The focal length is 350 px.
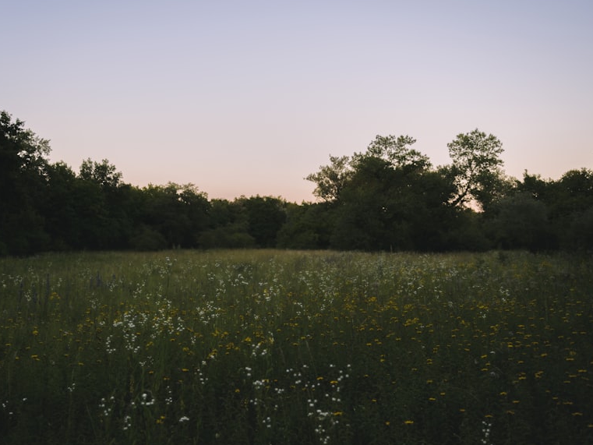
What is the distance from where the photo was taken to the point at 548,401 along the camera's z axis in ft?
11.4

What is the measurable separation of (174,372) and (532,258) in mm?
14825

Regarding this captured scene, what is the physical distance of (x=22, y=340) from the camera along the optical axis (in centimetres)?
503

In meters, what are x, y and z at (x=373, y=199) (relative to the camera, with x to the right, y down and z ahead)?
(7.14, -2.10, 33.84)

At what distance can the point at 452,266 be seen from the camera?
1240 cm

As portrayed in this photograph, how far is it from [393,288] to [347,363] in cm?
421

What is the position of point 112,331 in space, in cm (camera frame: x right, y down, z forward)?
(-289, 171, 527)

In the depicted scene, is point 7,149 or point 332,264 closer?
point 332,264

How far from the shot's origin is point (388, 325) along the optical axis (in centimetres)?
560

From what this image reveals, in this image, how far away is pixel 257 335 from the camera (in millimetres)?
4987

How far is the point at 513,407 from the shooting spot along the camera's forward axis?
11.6ft

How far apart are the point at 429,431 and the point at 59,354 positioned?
14.6ft

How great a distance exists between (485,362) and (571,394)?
0.86 metres

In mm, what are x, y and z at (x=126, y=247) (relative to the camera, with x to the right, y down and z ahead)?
(-19528, 2878, 38779)

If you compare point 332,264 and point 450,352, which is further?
point 332,264

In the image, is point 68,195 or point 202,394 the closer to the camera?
point 202,394

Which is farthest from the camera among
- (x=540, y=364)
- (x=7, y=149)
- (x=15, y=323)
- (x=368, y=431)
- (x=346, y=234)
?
(x=346, y=234)

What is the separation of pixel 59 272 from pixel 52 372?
29.2 feet

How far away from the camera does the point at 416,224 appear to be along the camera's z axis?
110 ft

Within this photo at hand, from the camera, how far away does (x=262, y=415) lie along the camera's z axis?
3395 millimetres

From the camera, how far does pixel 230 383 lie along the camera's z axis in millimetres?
3856

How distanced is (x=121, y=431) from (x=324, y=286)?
5891 mm

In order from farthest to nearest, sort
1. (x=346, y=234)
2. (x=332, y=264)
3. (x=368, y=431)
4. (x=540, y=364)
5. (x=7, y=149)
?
(x=346, y=234) → (x=7, y=149) → (x=332, y=264) → (x=540, y=364) → (x=368, y=431)
